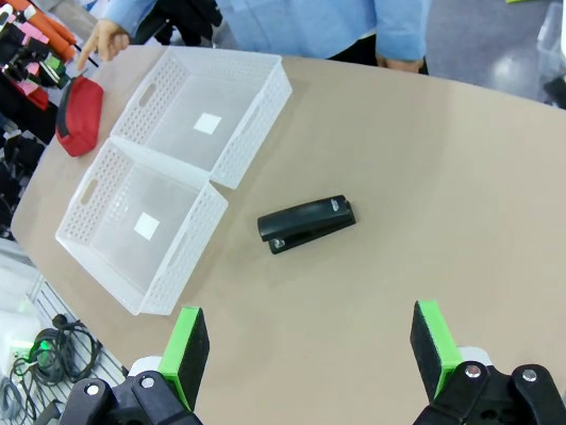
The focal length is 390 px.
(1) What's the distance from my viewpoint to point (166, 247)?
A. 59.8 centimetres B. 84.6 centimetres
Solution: A.
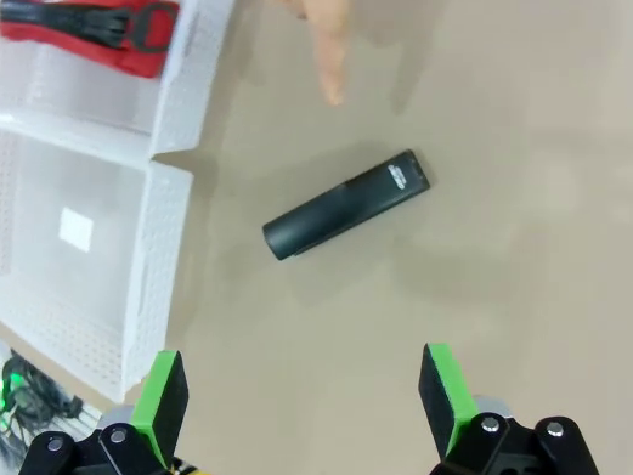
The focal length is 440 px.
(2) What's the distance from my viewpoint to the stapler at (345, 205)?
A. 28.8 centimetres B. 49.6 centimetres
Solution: A.
